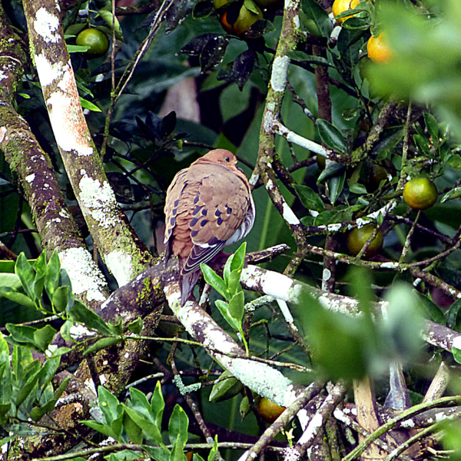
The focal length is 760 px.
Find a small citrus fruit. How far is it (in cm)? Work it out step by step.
Pixel: (362, 239)
Edge pixels: (346, 241), (383, 239)
Apparent span = √((383 − 346)² + (241 − 239)²) = 37 px
Actual span ≈ 5.6 cm
Distance = focal length × actual span / apparent span = 760 × 5.6 / 37 = 115.0 cm
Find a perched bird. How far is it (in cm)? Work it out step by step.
Pixel: (206, 213)
Edge pixels: (181, 304), (227, 150)
Apparent span = √((227 − 181)² + (304 − 150)²) = 161 px
Actual span ≈ 22.5 cm
Distance = focal length × actual span / apparent span = 760 × 22.5 / 161 = 106.2 cm
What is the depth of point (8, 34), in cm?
125.7
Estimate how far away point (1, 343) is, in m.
0.716
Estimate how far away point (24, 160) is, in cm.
111.3
